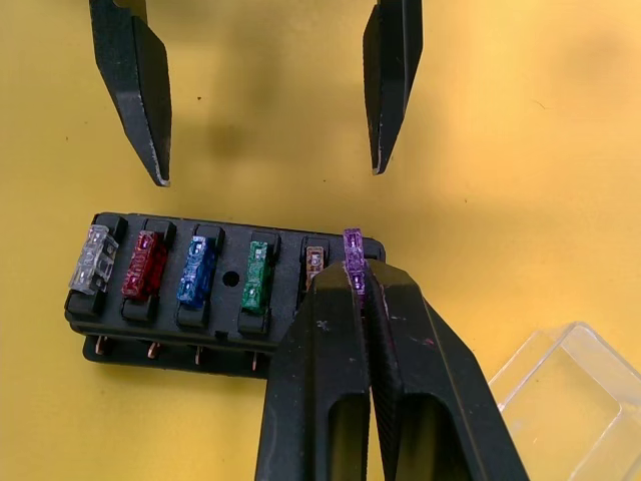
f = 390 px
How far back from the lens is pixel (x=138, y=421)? 0.118 m.
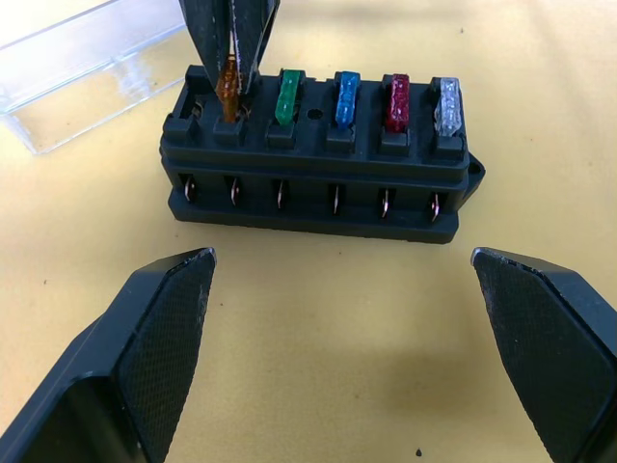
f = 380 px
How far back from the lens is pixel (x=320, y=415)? 0.098 m.
